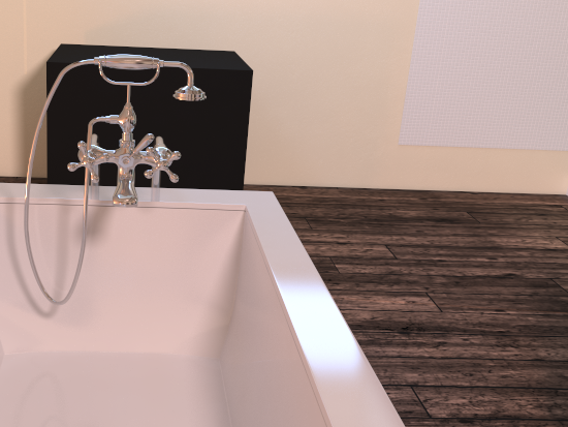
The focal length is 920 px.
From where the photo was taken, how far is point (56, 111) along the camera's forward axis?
12.7 feet

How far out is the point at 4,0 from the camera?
187 inches

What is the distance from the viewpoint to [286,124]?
5.19m

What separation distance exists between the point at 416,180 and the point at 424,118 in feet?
1.18

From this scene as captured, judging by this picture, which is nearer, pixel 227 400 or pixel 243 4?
pixel 227 400

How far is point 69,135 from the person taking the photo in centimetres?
391

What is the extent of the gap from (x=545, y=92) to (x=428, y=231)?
4.32 ft

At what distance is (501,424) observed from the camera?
105 inches

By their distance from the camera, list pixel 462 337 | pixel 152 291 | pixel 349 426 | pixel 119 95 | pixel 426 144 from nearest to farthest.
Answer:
1. pixel 349 426
2. pixel 152 291
3. pixel 462 337
4. pixel 119 95
5. pixel 426 144

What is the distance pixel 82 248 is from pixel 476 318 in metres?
1.90

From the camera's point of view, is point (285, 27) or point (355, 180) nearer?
point (285, 27)

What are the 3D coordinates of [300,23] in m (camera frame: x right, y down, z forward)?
(0.08, -1.02, 5.04)

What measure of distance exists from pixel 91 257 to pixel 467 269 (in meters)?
2.24

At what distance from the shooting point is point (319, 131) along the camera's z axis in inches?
206

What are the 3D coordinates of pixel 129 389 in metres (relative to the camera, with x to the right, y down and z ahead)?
(-0.35, 0.40, 2.03)

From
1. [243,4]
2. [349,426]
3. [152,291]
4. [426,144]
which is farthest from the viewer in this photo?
[426,144]

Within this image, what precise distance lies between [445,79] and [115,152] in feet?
11.6

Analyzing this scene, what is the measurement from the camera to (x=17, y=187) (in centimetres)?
224

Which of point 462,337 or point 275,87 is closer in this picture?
point 462,337

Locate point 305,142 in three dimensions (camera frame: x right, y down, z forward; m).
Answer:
(0.11, -0.40, 5.24)

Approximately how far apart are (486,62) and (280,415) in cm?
403

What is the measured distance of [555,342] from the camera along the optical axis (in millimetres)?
3312

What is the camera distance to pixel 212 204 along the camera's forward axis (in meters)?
2.23
